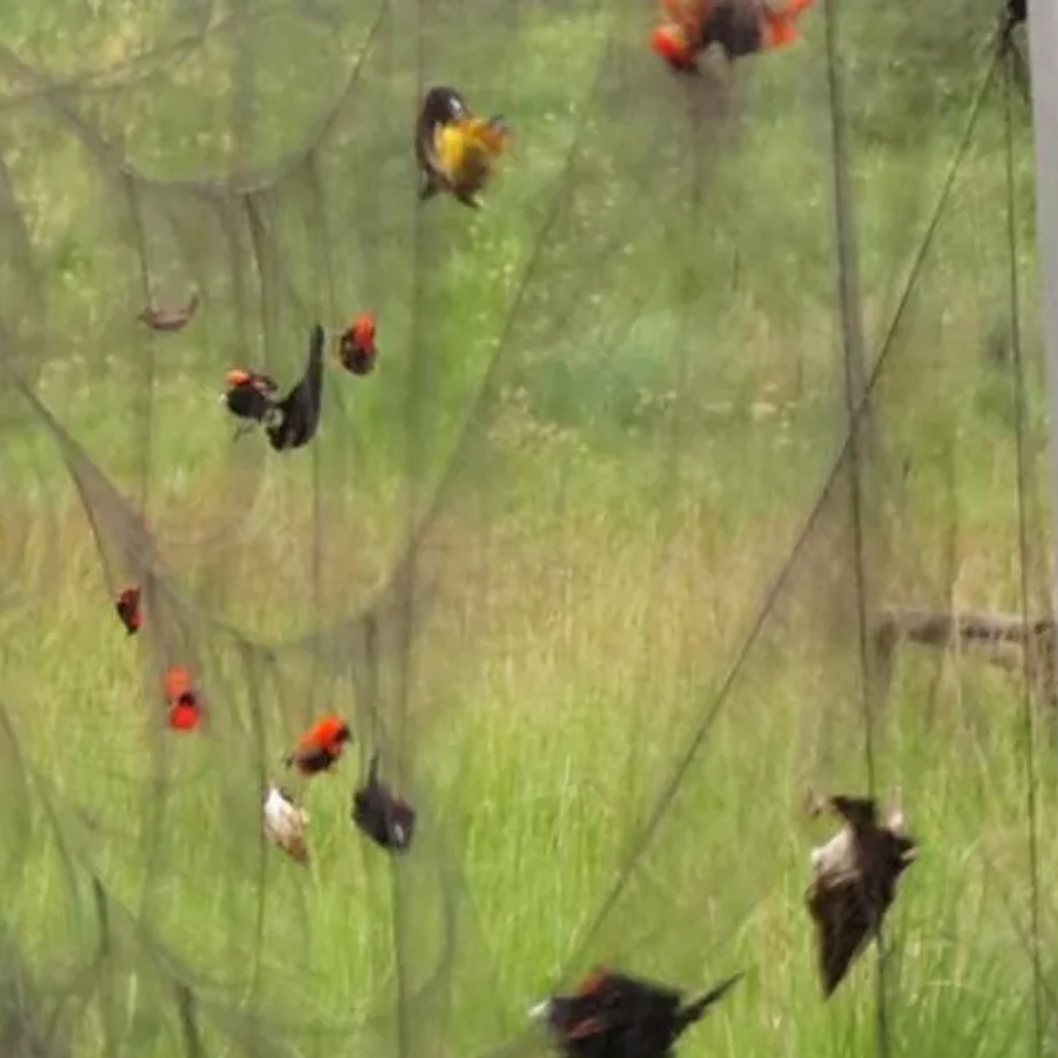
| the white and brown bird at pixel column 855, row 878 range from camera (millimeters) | 3760 |
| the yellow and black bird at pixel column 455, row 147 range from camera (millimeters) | 3907 |
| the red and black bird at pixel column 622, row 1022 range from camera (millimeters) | 3835 |
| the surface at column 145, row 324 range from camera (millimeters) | 4451 |
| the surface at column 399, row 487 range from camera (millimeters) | 4016 |
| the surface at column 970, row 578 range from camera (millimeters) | 3860 |
